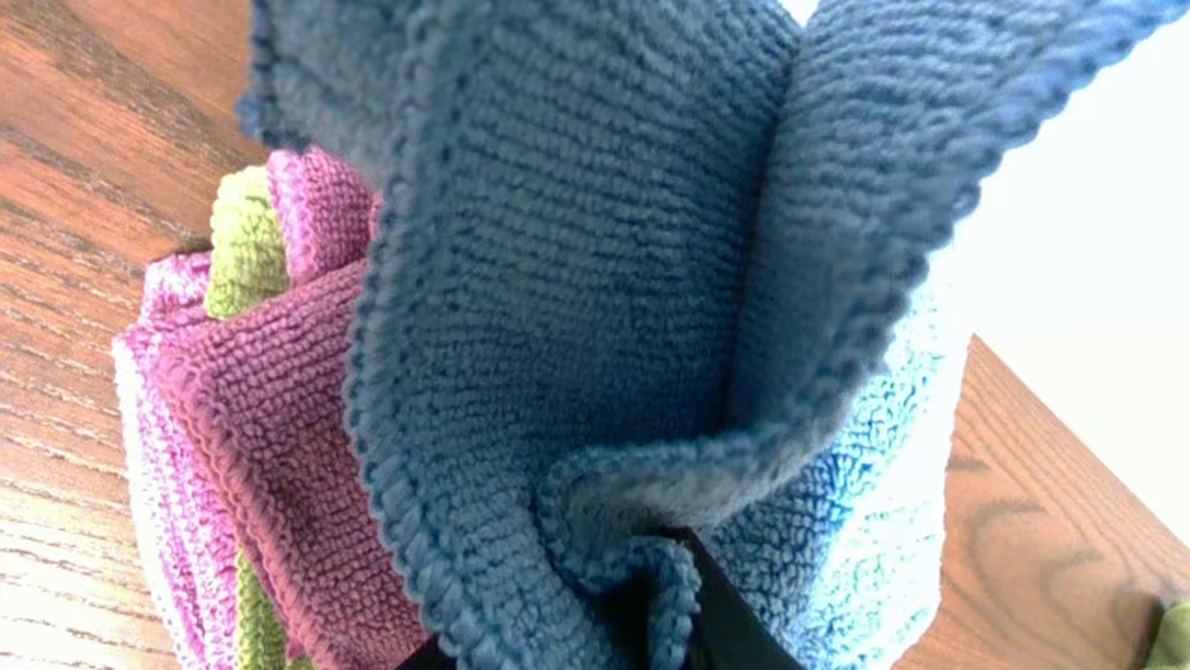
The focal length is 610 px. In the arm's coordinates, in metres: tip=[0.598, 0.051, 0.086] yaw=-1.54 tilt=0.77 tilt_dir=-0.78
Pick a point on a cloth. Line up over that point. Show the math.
Cloth: pixel (250, 375)
Spot straight below the gripper: (412, 466)
Gap right in the picture ≈ -0.045 m
Gap up in the picture ≈ 0.027 m
Picture right, in the arm's axes = (cos(yaw), sin(yaw)) = (cos(-1.54), sin(-1.54)) = (0.031, -1.000)
Picture up, in the arm's axes = (-sin(yaw), cos(yaw)) = (1.000, 0.031)
Move = gap right × picture right + gap up × picture up = -0.045 × (0.031, -1.000) + 0.027 × (1.000, 0.031) = (0.026, 0.046) m
Goal = tip + move = (0.598, 0.051) + (0.026, 0.046) = (0.624, 0.097) m
Length of the move = √(0.026² + 0.046²) = 0.053 m
Already lined up (within 0.02 m)? 0.053 ≥ 0.02, so no
